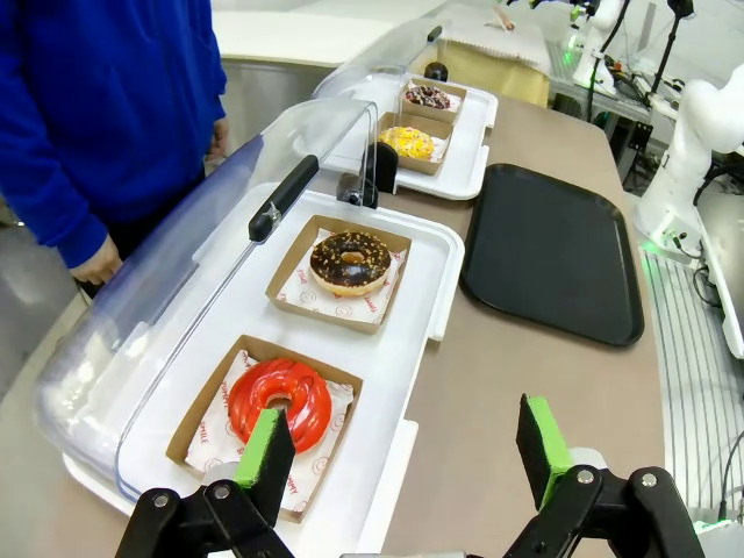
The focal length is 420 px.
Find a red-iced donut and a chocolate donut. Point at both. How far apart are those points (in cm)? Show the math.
Red-iced donut: pixel (280, 378), depth ≈ 36.4 cm
Chocolate donut: pixel (350, 264), depth ≈ 47.6 cm
Gap in the image plane ≈ 12.1 cm
Depth gap = 47.6 - 36.4 = 11.2 cm
Straight-line distance = √(gap in the image plane² + depth gap²) = √(12.1² + 11.2²) = 16.5 cm
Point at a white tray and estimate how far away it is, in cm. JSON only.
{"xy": [458, 179], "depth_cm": 66.4}
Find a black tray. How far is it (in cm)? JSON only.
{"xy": [549, 258], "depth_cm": 56.4}
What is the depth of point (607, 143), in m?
0.857
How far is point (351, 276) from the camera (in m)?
0.468
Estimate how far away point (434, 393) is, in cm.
41.4
